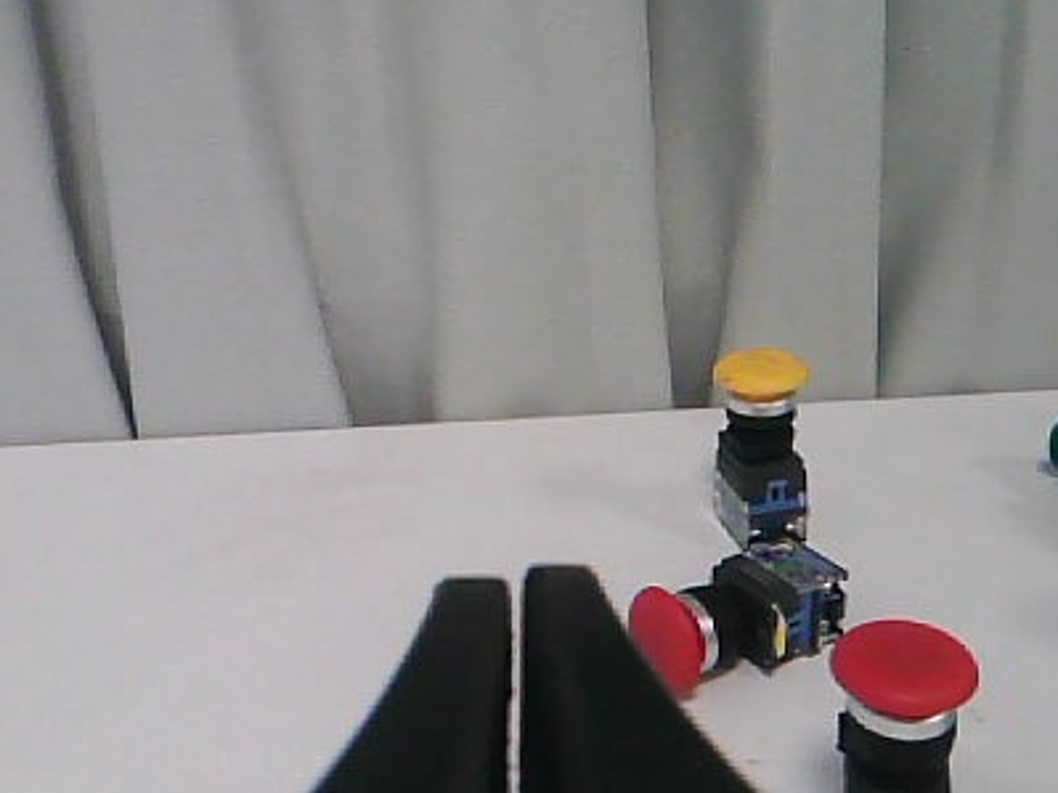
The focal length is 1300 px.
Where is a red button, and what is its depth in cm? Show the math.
Location: (910, 669)
Opposite edges: (835, 652), (974, 686)
Span in the image = √((974 − 835)² + (686 − 652)²) = 143 px
Actual span ≈ 3.7 cm
Distance = focal length × actual span / span in the image = 1300 × 3.7 / 143 = 33.6 cm
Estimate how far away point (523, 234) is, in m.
0.638
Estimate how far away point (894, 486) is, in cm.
59.0
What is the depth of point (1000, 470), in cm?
59.6
